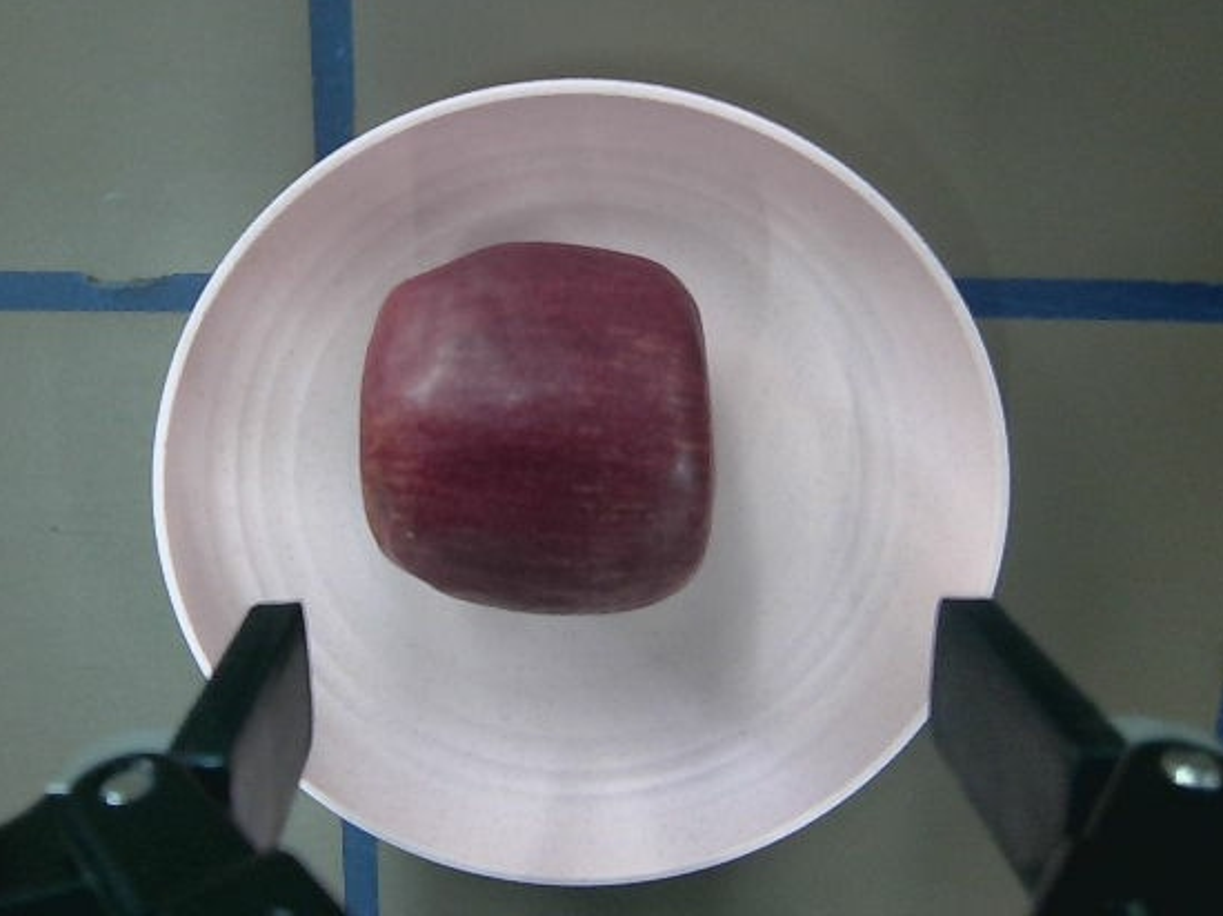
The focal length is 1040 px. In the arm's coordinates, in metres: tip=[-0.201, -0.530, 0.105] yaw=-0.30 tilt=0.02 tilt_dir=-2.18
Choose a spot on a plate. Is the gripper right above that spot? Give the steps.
Plate: pixel (650, 743)
Going straight down, the gripper lands at: (611, 560)
Error right in the image ≈ 0.013 m
Error up in the image ≈ -0.083 m
Image right, in the arm's axes = (cos(yaw), sin(yaw)) = (cos(-0.30), sin(-0.30)) = (0.955, -0.296)
Image up, in the arm's axes = (-sin(yaw), cos(yaw)) = (0.296, 0.955)
Move = error right * image right + error up * image up = 0.013 * (0.955, -0.296) + (-0.083) * (0.296, 0.955) = (-0.012, -0.083) m
Target = tip + move = (-0.201, -0.530) + (-0.012, -0.083) = (-0.213, -0.613) m
Distance to move = sqrt((-0.012)^2 + (-0.083)^2) = 0.084 m
Lined up (within 0.02 m)? 0.084 >= 0.02, so no
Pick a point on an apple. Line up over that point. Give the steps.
Apple: pixel (537, 416)
Going straight down, the gripper lands at: (611, 560)
Error right in the image ≈ -0.012 m
Error up in the image ≈ 0.027 m
Image right, in the arm's axes = (cos(yaw), sin(yaw)) = (cos(-0.30), sin(-0.30)) = (0.955, -0.296)
Image up, in the arm's axes = (-sin(yaw), cos(yaw)) = (0.296, 0.955)
Move = error right * image right + error up * image up = -0.012 * (0.955, -0.296) + 0.027 * (0.296, 0.955) = (-0.003, 0.029) m
Target = tip + move = (-0.201, -0.530) + (-0.003, 0.029) = (-0.204, -0.501) m
Distance to move = sqrt((-0.003)^2 + 0.029^2) = 0.029 m
Lined up before the move (within 0.02 m)? 0.029 >= 0.02, so no
